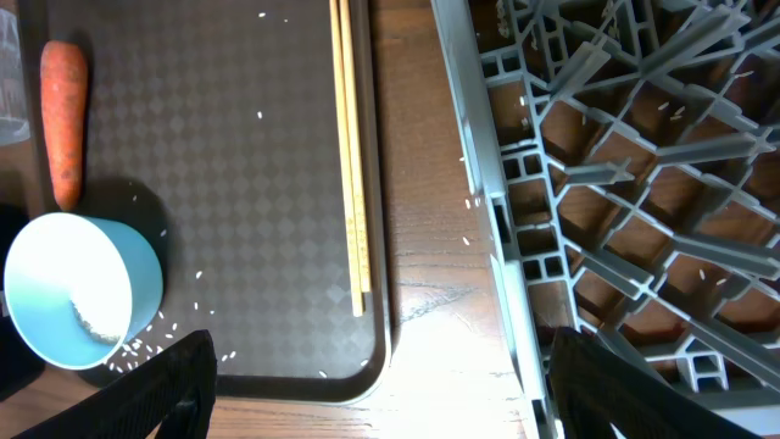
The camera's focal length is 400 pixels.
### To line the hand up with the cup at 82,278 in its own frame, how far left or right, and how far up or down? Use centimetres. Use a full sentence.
In the gripper frame, pointing the fingers straight at the cup at 82,278 calls for a shift of 26.3 cm to the left and 11.7 cm down.

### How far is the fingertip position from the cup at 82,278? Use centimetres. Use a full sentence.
Right now, the cup at 82,278 is 35.7 cm from the gripper tips.

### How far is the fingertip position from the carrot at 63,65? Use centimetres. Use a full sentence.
Right now, the carrot at 63,65 is 36.6 cm from the gripper tips.

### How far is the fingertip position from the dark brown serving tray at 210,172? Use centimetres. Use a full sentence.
Right now, the dark brown serving tray at 210,172 is 26.9 cm from the gripper tips.

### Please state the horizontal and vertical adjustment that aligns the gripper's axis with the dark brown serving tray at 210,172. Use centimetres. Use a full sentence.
In the gripper's frame, pointing the fingers straight at the dark brown serving tray at 210,172 calls for a shift of 14.2 cm to the left and 2.7 cm down.

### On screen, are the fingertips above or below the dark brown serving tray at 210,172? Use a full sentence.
In the picture, the fingertips are below the dark brown serving tray at 210,172.

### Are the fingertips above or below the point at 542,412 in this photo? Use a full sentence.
In the photo, the fingertips are above the point at 542,412.

